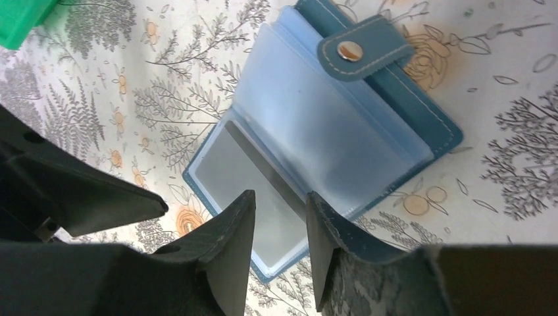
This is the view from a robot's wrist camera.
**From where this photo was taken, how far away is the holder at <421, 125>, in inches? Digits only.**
4.9

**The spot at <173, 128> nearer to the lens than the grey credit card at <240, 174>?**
nope

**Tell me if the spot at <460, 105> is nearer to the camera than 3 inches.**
nope

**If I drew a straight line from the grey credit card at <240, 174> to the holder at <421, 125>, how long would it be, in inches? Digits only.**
4.3

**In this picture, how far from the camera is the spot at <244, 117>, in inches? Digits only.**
6.8

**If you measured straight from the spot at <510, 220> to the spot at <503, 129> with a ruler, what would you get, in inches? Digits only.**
1.6

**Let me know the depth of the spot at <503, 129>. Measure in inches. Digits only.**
4.5

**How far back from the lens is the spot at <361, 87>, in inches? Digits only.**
4.9

